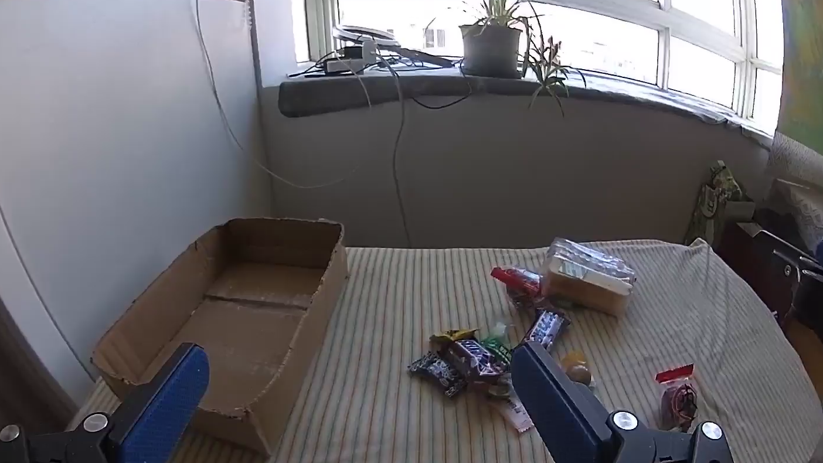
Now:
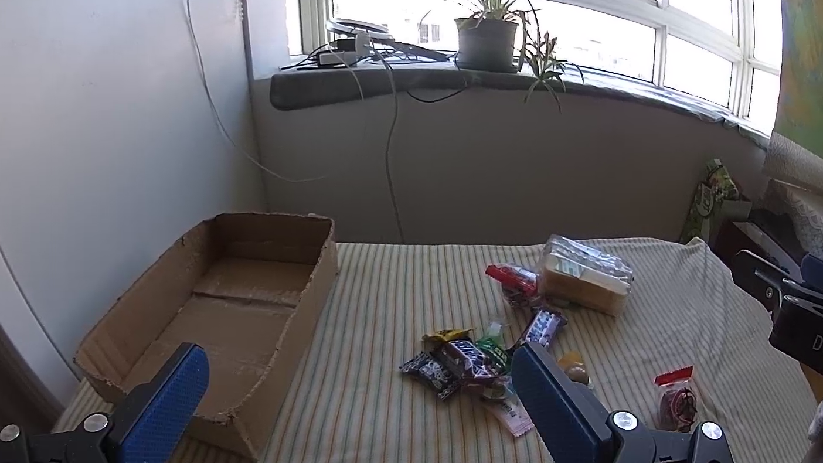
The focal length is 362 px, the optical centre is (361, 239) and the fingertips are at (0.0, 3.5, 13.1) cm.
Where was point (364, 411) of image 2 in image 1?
[373, 408]
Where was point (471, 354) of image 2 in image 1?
[477, 353]
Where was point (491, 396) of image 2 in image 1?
[496, 393]
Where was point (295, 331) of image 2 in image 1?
[307, 332]
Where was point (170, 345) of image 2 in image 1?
[175, 346]
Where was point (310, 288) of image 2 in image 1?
[322, 291]
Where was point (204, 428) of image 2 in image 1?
[219, 424]
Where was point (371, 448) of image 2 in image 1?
[381, 444]
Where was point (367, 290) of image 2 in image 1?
[376, 292]
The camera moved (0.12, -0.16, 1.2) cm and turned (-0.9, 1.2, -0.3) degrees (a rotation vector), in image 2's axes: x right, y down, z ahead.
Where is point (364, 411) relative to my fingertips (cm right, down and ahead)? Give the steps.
Match in image 1: (373, 408)
Lens distortion: small
With the camera's turn undone = (373, 408) rotated by (0.9, -1.2, 0.3) degrees = (364, 401)
Disparity in y = 401 − 411 = -10 px
Pixels from centre = 401 − 239 = 162 px
Depth = (focal length × move down − pixels from centre × move ahead) / disparity = (362 × (-0.16) − 162 × 1.2) / (-10) = (-57.92 − 194.4) / (-10) = -252.32 / (-10) = 25.2 cm
Right of the camera ≈ 0.2 cm
Down from the camera ≈ 13.0 cm
Offset = (right, down, depth) − fingertips = (0.2, 13.0, 25.2) − (0.0, 3.5, 13.1) = (0.2, 9.5, 12.1) cm
Between the fingers? no
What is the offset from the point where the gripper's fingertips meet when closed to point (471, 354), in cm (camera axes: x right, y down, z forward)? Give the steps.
Match in image 1: (477, 353)
Lens distortion: small
With the camera's turn undone = (477, 353) rotated by (0.9, -1.2, 0.3) degrees = (468, 347)
Disparity in y = 347 − 354 = -7 px, too small to triangulate
Depth ≈ 26.5 cm
Right of the camera ≈ 8.7 cm
Down from the camera ≈ 9.0 cm
Offset = (right, down, depth) − fingertips = (8.7, 9.0, 26.5) − (0.0, 3.5, 13.1) = (8.7, 5.5, 13.4) cm
Between the fingers? no
